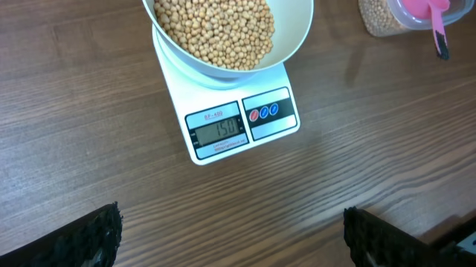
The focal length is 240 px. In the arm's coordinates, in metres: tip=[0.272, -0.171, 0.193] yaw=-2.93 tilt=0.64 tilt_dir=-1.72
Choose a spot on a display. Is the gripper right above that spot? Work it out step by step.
Display: at (216, 132)
Where the gripper would land: (194, 183)
Error right in the image ≈ 0.022 m
Error up in the image ≈ 0.061 m
Image right, in the arm's axes = (cos(yaw), sin(yaw)) = (cos(-2.93), sin(-2.93)) = (-0.978, -0.210)
Image up, in the arm's axes = (-sin(yaw), cos(yaw)) = (0.210, -0.978)
Move = error right × image right + error up × image up = 0.022 × (-0.978, -0.210) + 0.061 × (0.210, -0.978) = (-0.009, -0.064) m
Target = tip + move = (0.272, -0.171) + (-0.009, -0.064) = (0.263, -0.235) m
Length of the move = √((-0.009)² + (-0.064)²) = 0.065 m
Lined up (within 0.02 m)? 0.065 ≥ 0.02, so no
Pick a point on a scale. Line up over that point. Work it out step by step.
Scale: at (236, 112)
Where the gripper would land: (194, 183)
Error right in the image ≈ 0.047 m
Error up in the image ≈ 0.087 m
Image right, in the arm's axes = (cos(yaw), sin(yaw)) = (cos(-2.93), sin(-2.93)) = (-0.978, -0.210)
Image up, in the arm's axes = (-sin(yaw), cos(yaw)) = (0.210, -0.978)
Move = error right × image right + error up × image up = 0.047 × (-0.978, -0.210) + 0.087 × (0.210, -0.978) = (-0.028, -0.095) m
Target = tip + move = (0.272, -0.171) + (-0.028, -0.095) = (0.244, -0.266) m
Length of the move = √((-0.028)² + (-0.095)²) = 0.099 m
Already lined up (within 0.02 m)? 0.099 ≥ 0.02, so no
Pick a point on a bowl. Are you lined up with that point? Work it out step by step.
Bowl: at (293, 11)
Where the gripper would land: (194, 183)
Error right in the image ≈ 0.096 m
Error up in the image ≈ 0.192 m
Image right, in the arm's axes = (cos(yaw), sin(yaw)) = (cos(-2.93), sin(-2.93)) = (-0.978, -0.210)
Image up, in the arm's axes = (-sin(yaw), cos(yaw)) = (0.210, -0.978)
Move = error right × image right + error up × image up = 0.096 × (-0.978, -0.210) + 0.192 × (0.210, -0.978) = (-0.054, -0.208) m
Target = tip + move = (0.272, -0.171) + (-0.054, -0.208) = (0.218, -0.379) m
Length of the move = √((-0.054)² + (-0.208)²) = 0.215 m
Lined up (within 0.02 m)? 0.215 ≥ 0.02, so no
